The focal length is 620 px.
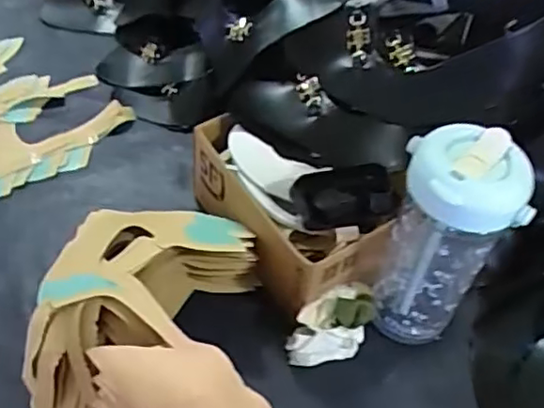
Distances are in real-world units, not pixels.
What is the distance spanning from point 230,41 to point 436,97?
260mm

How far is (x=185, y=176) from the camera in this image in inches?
28.36

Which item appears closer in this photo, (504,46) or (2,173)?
(504,46)

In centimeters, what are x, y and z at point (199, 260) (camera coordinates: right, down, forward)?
(-6.6, 5.2, 56.6)

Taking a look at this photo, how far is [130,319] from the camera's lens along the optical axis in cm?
45.3

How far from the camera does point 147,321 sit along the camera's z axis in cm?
44.5

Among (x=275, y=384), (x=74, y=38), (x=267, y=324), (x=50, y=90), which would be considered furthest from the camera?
(x=74, y=38)

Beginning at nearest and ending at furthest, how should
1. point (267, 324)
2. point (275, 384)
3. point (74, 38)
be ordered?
point (275, 384), point (267, 324), point (74, 38)

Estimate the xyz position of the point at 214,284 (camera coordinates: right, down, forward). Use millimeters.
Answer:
(-55, 77, 597)

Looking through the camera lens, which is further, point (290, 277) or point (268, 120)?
point (268, 120)

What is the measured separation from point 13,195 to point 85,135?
117mm

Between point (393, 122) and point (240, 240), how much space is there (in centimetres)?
20.4

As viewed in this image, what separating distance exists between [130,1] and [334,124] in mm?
419

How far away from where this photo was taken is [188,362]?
0.410m

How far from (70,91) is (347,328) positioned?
481 millimetres

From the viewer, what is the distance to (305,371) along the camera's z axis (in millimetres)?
556

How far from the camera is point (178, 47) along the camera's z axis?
0.814m

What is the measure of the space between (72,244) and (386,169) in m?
0.310

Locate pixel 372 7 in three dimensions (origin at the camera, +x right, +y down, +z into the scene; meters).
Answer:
(0.106, -0.207, 0.660)

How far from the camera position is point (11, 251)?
0.611 metres

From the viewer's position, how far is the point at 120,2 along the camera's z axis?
905 millimetres

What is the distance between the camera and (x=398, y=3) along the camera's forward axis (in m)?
0.680

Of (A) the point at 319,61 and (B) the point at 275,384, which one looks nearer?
(B) the point at 275,384
